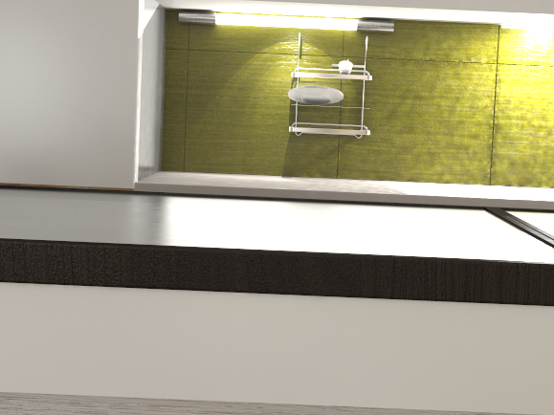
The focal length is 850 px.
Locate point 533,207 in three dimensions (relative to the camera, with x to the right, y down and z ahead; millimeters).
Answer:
(734, -1, 2409)

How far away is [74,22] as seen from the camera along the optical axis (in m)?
2.39

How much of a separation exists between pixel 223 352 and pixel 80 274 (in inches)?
8.0

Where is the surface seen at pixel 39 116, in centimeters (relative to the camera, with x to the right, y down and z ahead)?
(-67, -26, 242)

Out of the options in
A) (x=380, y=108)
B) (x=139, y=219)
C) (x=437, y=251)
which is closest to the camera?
(x=437, y=251)

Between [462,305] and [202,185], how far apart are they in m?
1.44

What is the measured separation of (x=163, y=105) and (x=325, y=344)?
6.24 ft

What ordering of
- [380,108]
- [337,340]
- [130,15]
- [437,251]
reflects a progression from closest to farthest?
[337,340] → [437,251] → [130,15] → [380,108]

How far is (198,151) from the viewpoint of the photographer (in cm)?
288

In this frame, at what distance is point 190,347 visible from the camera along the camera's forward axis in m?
1.09

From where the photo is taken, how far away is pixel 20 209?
1.41 meters

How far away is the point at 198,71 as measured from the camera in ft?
9.36

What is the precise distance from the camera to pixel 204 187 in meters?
2.43

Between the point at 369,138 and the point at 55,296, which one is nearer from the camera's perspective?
the point at 55,296

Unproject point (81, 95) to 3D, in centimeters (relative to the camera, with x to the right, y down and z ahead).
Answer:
(-55, -32, 241)

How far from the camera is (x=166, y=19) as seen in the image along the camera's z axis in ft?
9.27

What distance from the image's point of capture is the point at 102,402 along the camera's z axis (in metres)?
1.32

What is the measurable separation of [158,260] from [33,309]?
0.56ft

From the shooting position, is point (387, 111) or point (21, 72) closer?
point (21, 72)

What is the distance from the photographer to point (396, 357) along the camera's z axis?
1.09 meters

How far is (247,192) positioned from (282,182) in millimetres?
253

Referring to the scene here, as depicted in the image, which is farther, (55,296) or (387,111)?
(387,111)

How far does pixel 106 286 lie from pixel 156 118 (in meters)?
1.72
